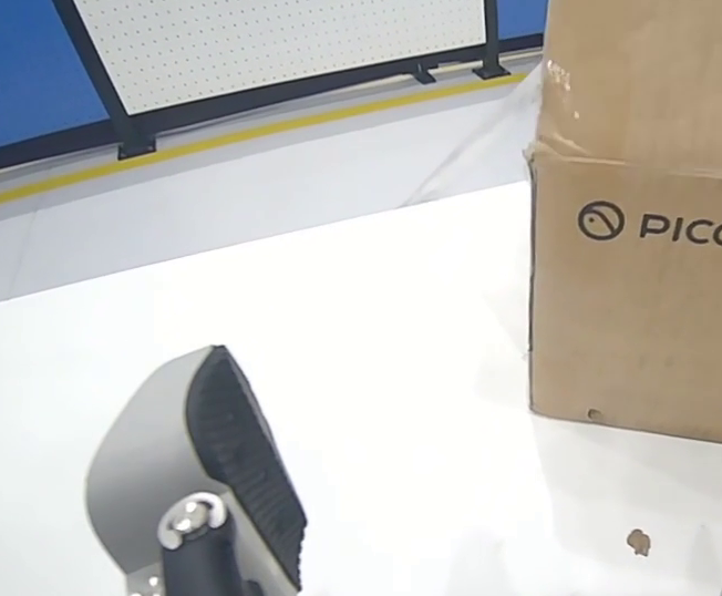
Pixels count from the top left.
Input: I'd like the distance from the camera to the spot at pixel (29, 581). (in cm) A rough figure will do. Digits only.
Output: 30
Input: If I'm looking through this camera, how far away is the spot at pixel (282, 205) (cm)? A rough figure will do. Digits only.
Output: 184
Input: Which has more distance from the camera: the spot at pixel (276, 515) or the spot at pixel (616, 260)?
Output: spot at pixel (616, 260)
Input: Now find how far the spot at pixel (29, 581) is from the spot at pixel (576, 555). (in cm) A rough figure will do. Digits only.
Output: 29
